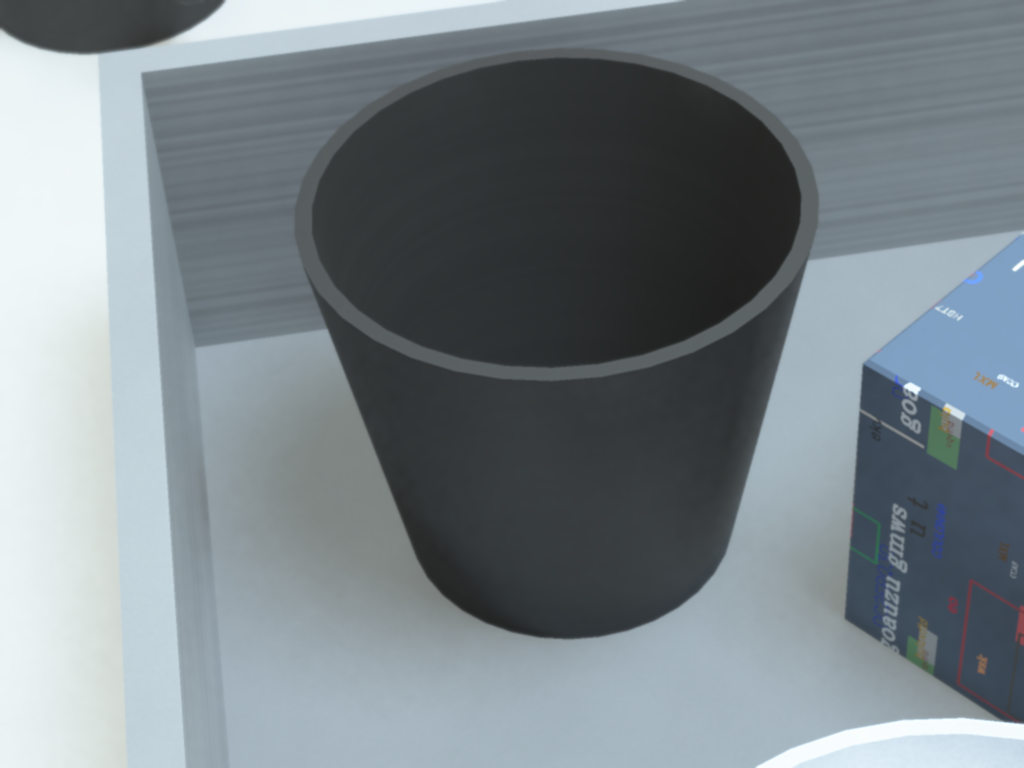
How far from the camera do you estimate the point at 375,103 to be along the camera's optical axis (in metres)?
0.422

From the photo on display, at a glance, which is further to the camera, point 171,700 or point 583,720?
point 583,720

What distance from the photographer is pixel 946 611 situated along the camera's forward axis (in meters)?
0.405

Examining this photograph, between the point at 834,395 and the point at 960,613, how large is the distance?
82 mm

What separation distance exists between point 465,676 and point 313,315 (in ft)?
0.337

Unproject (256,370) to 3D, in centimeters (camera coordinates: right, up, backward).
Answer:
(-5.4, 0.3, -48.9)

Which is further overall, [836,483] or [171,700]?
[836,483]

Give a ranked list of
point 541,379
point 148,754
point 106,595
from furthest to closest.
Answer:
point 106,595 > point 541,379 > point 148,754

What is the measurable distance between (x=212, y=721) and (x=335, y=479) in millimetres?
87

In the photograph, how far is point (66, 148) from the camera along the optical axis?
554mm

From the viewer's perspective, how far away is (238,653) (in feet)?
1.417

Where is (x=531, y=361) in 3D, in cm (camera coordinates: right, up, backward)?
(0.4, 0.5, -46.5)

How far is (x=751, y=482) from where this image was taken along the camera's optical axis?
457mm

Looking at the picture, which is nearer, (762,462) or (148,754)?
(148,754)

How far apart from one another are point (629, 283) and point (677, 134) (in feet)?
0.118

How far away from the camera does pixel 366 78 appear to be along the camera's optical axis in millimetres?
454

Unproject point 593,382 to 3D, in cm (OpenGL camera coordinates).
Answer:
(1.3, 0.0, -36.7)

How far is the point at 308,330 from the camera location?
496 mm

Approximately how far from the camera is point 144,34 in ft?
1.903

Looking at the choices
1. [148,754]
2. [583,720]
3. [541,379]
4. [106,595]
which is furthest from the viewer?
[106,595]

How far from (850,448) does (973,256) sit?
6.6 cm

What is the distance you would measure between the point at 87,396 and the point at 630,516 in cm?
14.4

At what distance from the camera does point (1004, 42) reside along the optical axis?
47.3 cm
